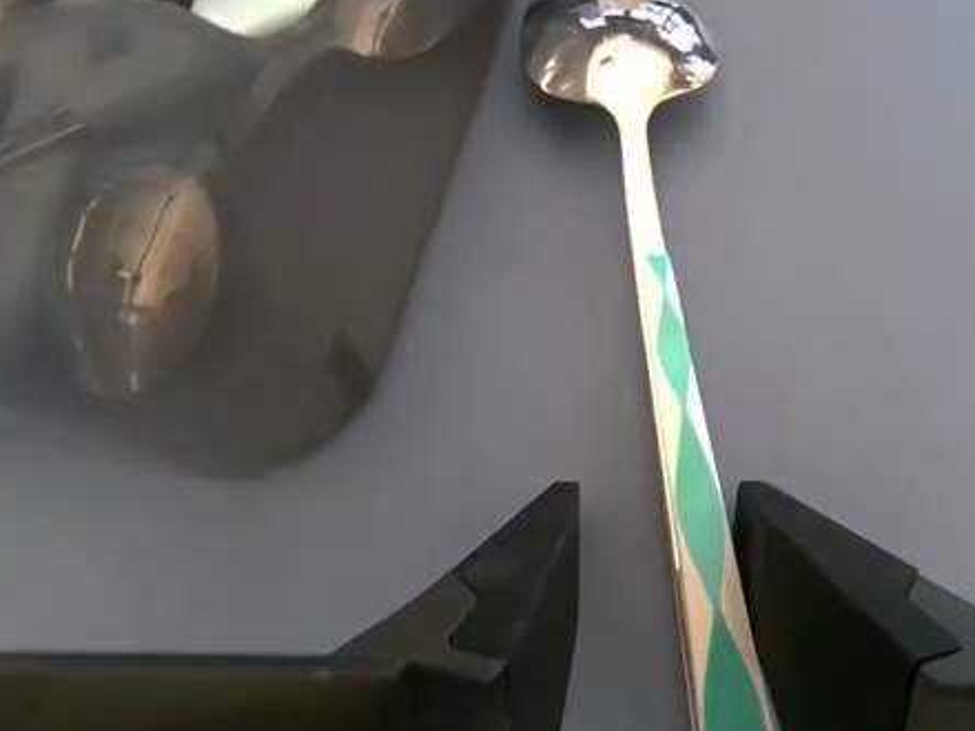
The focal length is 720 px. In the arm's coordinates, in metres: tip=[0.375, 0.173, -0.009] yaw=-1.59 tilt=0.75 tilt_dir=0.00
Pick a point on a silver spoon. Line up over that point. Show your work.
Silver spoon: at (657, 333)
Spot straight below the gripper: (655, 511)
Gap right in the picture ~ 0.000 m
Gap up in the picture ~ 0.024 m
Picture right, in the arm's axes = (cos(yaw), sin(yaw)) = (cos(-1.59), sin(-1.59)) = (-0.019, -1.000)
Picture up, in the arm's axes = (-sin(yaw), cos(yaw)) = (1.000, -0.019)
Move = gap right * picture right + gap up * picture up = 0.000 * (-0.019, -1.000) + 0.024 * (1.000, -0.019) = (0.024, 0.000) m
Goal = tip + move = (0.375, 0.173) + (0.024, 0.000) = (0.399, 0.173) m
Length of the move = sqrt(0.024**2 + 0.000**2) = 0.024 m
Already lined up (within 0.02 m)? 0.024 >= 0.02, so no
